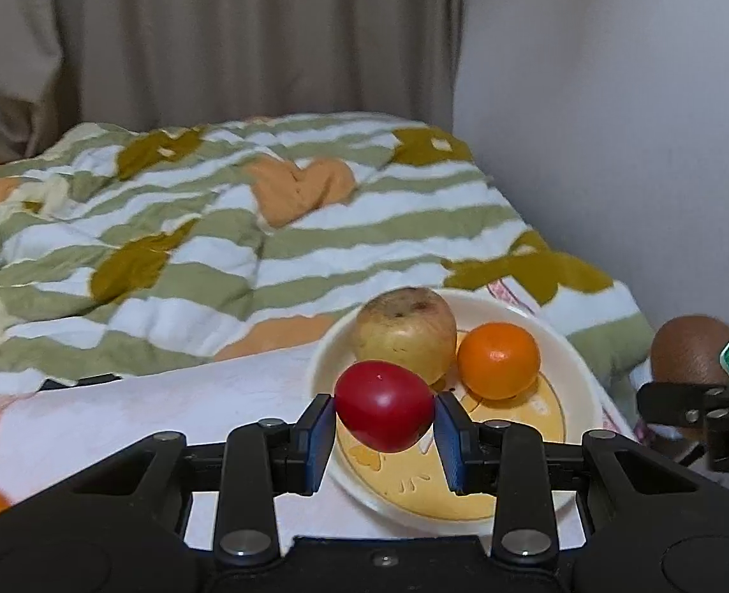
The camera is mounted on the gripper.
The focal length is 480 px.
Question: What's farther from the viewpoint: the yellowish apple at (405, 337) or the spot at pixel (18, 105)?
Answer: the spot at pixel (18, 105)

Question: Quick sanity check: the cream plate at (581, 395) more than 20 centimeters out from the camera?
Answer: yes

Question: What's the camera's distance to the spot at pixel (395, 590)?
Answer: approximately 5.3 centimeters

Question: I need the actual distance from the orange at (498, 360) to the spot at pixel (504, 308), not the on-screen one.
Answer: approximately 6.5 centimeters

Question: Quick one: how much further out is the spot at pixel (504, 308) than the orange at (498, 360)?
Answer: approximately 5.3 centimeters

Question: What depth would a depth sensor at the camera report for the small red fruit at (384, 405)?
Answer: approximately 13.8 centimeters

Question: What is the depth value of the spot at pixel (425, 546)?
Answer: approximately 6.2 centimeters

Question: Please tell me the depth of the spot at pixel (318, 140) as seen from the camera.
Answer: approximately 109.8 centimeters

